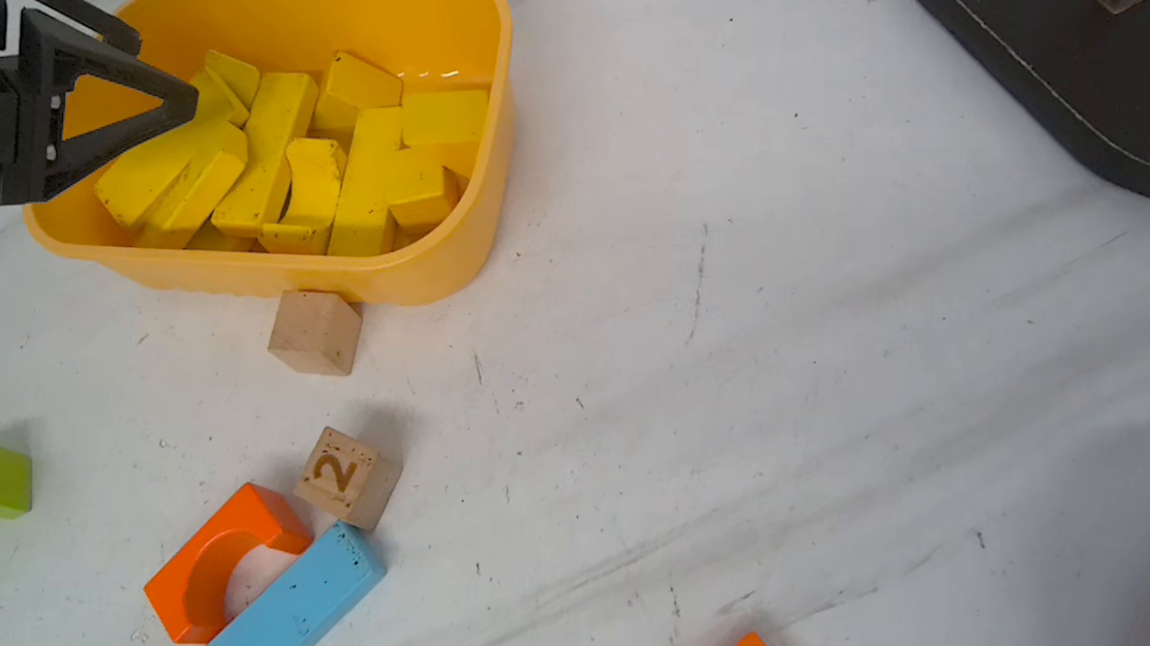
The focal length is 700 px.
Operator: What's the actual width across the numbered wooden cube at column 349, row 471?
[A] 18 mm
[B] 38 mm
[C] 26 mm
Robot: [B]
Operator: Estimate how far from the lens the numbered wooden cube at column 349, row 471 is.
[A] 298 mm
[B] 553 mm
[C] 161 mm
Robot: [A]
